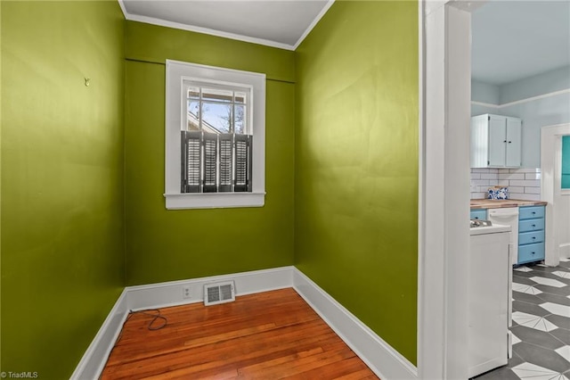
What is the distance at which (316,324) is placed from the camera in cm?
216

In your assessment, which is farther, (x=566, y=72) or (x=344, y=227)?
(x=566, y=72)

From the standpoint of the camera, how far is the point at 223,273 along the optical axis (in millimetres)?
2674

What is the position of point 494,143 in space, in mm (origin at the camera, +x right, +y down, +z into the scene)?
(3303, -736, 3910)

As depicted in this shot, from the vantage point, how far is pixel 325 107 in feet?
7.41

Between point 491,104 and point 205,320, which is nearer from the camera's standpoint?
point 205,320

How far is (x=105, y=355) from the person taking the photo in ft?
5.59

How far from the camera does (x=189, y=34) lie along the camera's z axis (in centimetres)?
252

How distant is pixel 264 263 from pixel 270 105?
5.89 feet

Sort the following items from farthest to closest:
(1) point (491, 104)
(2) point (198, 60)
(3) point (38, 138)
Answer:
(1) point (491, 104), (2) point (198, 60), (3) point (38, 138)

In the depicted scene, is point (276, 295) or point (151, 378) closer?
point (151, 378)

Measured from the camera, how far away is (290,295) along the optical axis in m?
2.70

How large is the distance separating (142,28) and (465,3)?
8.57 ft

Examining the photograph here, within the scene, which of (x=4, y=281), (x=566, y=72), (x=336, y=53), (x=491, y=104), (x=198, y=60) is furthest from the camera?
(x=491, y=104)

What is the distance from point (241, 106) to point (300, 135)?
2.40ft

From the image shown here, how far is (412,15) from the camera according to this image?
1337 mm

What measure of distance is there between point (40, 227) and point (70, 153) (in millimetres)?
440

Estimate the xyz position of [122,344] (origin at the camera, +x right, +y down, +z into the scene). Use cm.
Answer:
(-124, 118, 189)

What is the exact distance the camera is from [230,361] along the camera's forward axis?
5.65 feet

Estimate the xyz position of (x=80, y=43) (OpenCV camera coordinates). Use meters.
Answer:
(-1.13, -0.81, 1.38)

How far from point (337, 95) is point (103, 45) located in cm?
176

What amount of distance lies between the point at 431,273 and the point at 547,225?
4.18m

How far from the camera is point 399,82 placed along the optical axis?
56.4 inches
